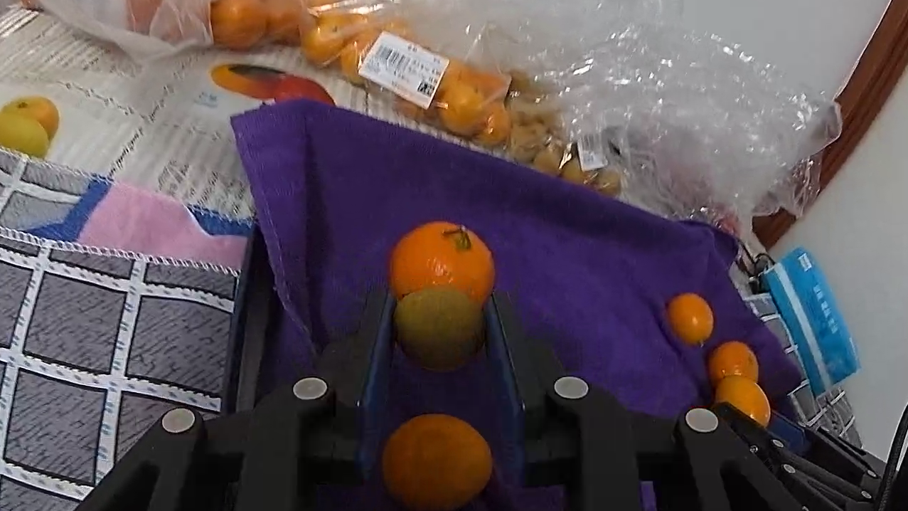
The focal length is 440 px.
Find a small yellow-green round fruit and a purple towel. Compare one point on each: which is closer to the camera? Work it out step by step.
Small yellow-green round fruit: at (439, 324), depth: about 10.7 cm
Purple towel: at (589, 270), depth: about 25.9 cm
Compare the depths: 10.7 < 25.9
Closer: small yellow-green round fruit
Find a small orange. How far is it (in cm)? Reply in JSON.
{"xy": [739, 391], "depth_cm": 18.4}
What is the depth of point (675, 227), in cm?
29.6
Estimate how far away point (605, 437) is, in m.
0.062
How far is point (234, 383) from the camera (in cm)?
10.4
